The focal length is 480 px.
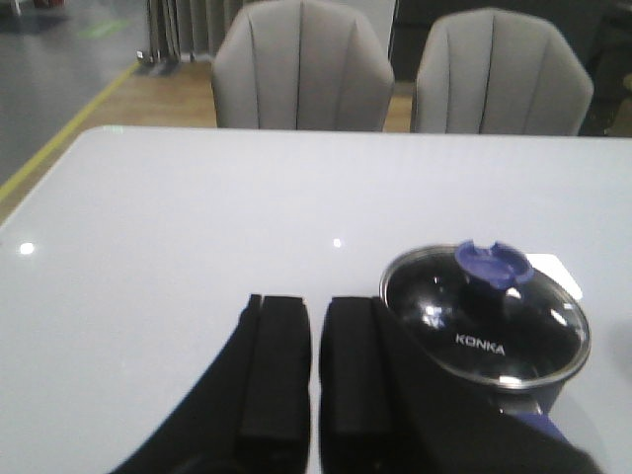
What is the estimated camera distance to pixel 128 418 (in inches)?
15.99

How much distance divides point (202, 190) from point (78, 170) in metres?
0.196

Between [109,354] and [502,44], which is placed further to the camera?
[502,44]

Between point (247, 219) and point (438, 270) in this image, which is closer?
point (438, 270)

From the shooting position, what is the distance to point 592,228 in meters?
0.697

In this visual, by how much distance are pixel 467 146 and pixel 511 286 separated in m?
0.589

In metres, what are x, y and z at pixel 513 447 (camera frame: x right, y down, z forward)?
(0.028, 0.033, 0.069)

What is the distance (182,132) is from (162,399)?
1.871 feet

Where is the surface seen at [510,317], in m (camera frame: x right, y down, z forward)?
(0.155, 0.082, 0.391)

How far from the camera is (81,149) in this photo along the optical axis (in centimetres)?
80.0

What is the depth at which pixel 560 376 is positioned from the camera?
354 mm

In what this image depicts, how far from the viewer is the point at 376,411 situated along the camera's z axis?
0.271 ft

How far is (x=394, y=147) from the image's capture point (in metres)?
0.896

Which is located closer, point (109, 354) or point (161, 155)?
point (109, 354)

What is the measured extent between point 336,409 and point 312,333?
413 millimetres

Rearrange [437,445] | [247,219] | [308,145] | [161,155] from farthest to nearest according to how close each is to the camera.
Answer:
[308,145] > [161,155] > [247,219] > [437,445]

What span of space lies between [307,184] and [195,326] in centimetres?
32.8

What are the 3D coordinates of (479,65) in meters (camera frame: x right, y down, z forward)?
(0.453, -0.417, 1.360)

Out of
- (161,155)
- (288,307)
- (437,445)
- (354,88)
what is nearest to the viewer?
(437,445)

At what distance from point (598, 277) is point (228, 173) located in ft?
1.758

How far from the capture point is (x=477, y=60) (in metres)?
1.354

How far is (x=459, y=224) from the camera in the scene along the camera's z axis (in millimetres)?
685

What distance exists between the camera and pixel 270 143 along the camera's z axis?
2.871ft
